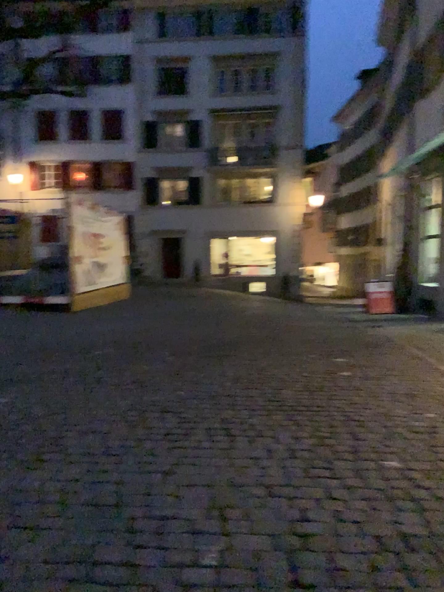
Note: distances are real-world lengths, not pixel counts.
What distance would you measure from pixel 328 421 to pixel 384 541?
5.42ft

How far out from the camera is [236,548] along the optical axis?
2.20 metres

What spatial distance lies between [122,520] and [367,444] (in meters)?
1.83

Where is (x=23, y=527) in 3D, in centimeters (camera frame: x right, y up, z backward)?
(-94, -113, -233)

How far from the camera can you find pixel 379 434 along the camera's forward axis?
362 cm

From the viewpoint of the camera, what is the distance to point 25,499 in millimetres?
2584

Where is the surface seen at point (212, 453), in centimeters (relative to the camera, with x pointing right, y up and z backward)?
(-6, -109, -325)

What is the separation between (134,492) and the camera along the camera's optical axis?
8.82 ft

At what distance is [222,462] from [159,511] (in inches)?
26.8

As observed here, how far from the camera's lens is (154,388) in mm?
4773

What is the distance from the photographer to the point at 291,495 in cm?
269

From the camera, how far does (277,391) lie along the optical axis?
4785 millimetres

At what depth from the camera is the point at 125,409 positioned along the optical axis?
162 inches

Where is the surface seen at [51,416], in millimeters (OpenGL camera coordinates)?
(-1344, -1001, -3873)

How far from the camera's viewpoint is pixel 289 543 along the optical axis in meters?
2.24
